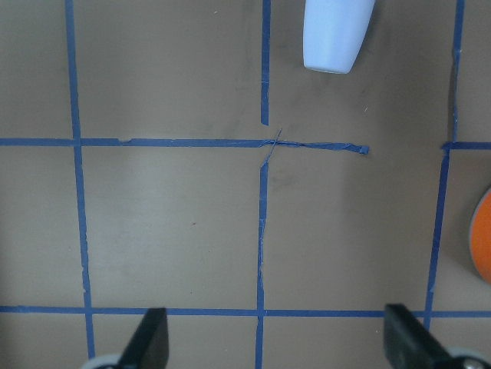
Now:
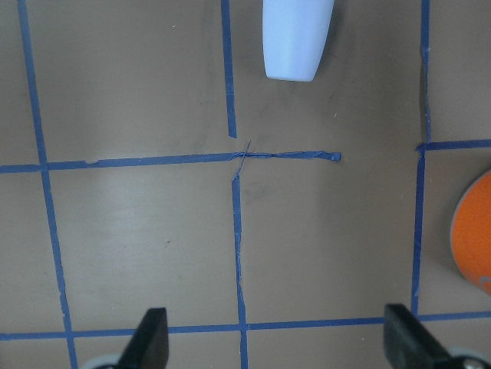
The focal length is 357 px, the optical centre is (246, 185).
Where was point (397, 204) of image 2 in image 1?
[420, 200]
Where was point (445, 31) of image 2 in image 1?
[477, 35]
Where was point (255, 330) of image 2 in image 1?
[272, 316]
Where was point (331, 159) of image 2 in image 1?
[359, 152]
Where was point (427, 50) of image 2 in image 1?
[459, 52]
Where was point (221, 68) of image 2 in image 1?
[258, 56]
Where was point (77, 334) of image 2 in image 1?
[96, 311]
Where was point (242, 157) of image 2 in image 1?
[273, 144]
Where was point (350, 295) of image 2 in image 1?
[367, 287]
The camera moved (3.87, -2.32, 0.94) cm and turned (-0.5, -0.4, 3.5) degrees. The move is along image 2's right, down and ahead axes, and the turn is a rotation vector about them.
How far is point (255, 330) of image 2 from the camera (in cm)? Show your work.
Match in image 1: (272, 316)
Lens distortion: small
With the camera's turn undone = (272, 316) rotated by (0.5, 0.4, -3.5) degrees = (282, 311)
Disparity in x = 282 - 255 = 27 px
Pixels from centre = 282 - 246 = 36 px
Depth = (focal length · move right - pixels from centre · move ahead) / disparity = (357 · 3.87 - 36 · 0.94) / 27 = (1381.59 - 33.84) / 27 = 1347.75 / 27 = 49.9 cm
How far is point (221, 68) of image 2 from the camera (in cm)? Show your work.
Match in image 1: (258, 56)
Lens distortion: small
With the camera's turn undone = (258, 56) rotated by (0.5, 0.4, -3.5) degrees = (253, 52)
Disparity in x = 253 - 221 = 32 px
Pixels from centre = 253 - 246 = 7 px
Depth = (focal length · move right - pixels from centre · move ahead) / disparity = (357 · 3.87 - 7 · 0.94) / 32 = (1381.59 - 6.58) / 32 = 1375.01 / 32 = 43.0 cm
